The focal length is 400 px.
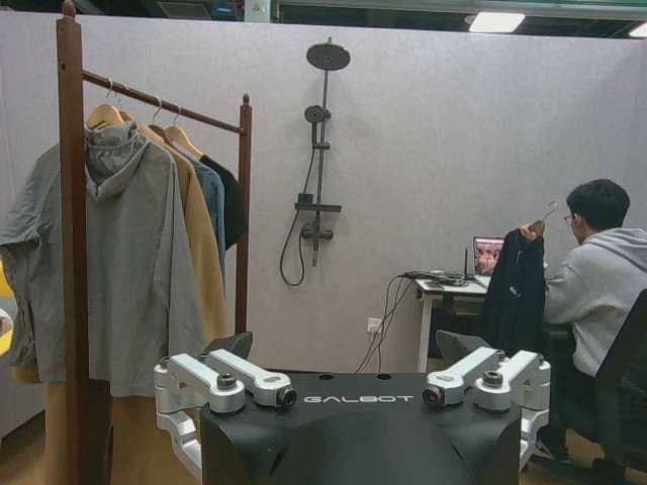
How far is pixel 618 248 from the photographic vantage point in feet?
4.595

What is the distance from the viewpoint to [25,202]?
3.410ft

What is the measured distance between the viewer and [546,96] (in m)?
2.373

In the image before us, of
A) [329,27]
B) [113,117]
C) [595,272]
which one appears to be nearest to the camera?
[113,117]

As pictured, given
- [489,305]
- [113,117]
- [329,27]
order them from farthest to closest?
[329,27] > [489,305] > [113,117]

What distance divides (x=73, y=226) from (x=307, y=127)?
1707mm

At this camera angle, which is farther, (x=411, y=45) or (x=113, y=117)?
(x=411, y=45)

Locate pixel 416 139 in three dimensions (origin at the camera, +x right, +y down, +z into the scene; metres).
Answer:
(0.562, -0.659, 2.426)

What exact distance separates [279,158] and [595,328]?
1841 mm

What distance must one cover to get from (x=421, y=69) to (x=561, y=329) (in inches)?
66.33

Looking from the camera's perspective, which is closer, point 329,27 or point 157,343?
point 157,343

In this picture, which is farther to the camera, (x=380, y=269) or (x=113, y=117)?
(x=380, y=269)

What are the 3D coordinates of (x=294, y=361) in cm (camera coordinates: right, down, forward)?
(-19.0, 73.7, 259.0)

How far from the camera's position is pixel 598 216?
151.0 centimetres

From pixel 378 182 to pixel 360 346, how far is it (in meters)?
1.047

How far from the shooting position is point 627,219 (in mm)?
2314

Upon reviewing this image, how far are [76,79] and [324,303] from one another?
1.868 m

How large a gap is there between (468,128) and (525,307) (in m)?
1.316

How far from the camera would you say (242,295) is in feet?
5.615

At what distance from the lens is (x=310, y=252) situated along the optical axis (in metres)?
2.517

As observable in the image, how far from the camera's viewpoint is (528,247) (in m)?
1.558

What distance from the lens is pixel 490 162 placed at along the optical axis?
2423 mm

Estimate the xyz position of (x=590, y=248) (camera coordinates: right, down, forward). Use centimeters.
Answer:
(97.2, 0.0, 143.7)
